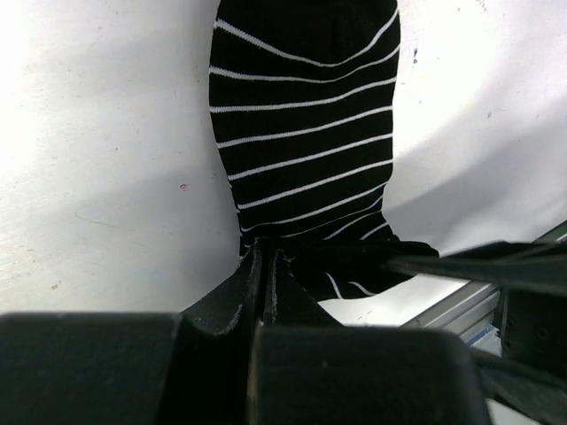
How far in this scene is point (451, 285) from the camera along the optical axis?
26.2 centimetres

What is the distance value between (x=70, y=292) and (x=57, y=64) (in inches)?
3.00

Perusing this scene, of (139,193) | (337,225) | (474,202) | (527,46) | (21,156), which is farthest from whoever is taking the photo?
(474,202)

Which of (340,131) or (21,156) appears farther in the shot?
(340,131)

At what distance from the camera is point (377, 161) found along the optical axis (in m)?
0.161

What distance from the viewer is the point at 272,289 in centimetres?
9.6

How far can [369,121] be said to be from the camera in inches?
5.94

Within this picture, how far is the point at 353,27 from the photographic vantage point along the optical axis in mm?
125

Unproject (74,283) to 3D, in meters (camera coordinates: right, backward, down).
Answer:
(-0.074, -0.122, 0.025)

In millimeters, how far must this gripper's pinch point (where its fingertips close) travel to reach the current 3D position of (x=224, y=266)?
20

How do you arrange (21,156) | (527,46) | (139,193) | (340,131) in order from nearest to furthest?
(21,156) → (139,193) → (340,131) → (527,46)

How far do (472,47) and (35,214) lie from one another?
0.198 m

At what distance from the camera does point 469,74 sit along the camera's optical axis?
0.174m

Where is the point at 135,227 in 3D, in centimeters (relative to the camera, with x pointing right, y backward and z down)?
(-5.3, -12.5, 0.5)

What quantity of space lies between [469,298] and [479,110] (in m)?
0.164

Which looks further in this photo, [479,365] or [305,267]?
[305,267]

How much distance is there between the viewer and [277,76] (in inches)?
4.83

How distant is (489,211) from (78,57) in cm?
25.4

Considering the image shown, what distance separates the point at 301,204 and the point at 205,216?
0.132 ft

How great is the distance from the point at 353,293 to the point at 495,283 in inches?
2.24

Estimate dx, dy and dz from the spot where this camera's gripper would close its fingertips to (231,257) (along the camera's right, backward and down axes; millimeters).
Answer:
(-16, -2, 1)

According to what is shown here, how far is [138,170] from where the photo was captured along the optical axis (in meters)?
0.117

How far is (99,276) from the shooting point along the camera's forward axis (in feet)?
0.413

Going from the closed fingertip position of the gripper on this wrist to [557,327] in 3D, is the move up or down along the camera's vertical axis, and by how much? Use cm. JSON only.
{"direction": "down", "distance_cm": 3.1}

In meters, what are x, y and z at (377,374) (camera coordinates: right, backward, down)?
(0.008, -0.030, 0.014)

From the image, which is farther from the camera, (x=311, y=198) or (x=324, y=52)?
(x=311, y=198)

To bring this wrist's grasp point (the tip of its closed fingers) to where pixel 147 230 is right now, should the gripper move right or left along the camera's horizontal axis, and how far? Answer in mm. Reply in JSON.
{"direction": "left", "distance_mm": 44}
